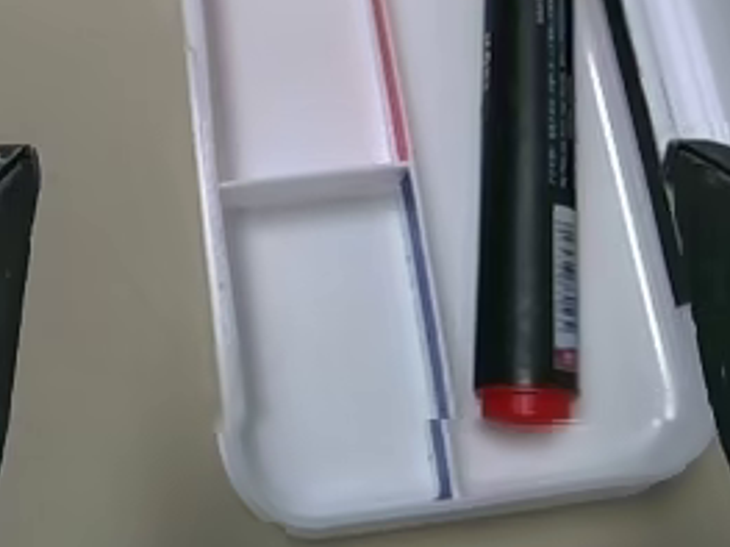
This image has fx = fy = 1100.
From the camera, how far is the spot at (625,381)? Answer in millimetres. 203 millimetres
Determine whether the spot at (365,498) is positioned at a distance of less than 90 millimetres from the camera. no
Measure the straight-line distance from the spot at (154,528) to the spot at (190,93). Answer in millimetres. 82 millimetres
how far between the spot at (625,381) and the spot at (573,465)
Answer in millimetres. 18 millimetres
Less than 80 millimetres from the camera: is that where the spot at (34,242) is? no
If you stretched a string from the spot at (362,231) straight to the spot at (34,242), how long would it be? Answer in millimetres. 62 millimetres
